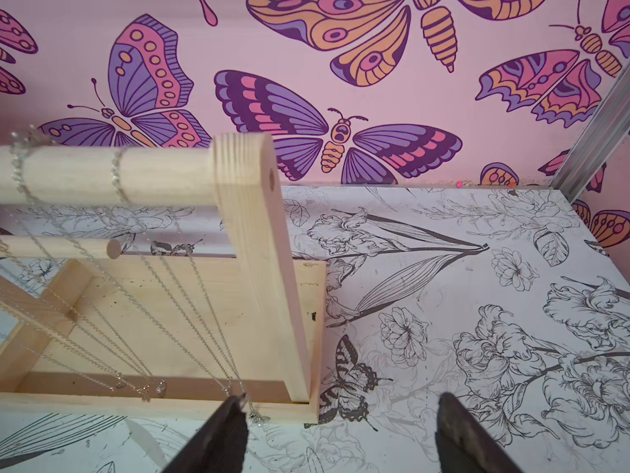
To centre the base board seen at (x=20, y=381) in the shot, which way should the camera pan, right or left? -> Left
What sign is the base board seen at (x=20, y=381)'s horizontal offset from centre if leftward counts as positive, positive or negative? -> Positive
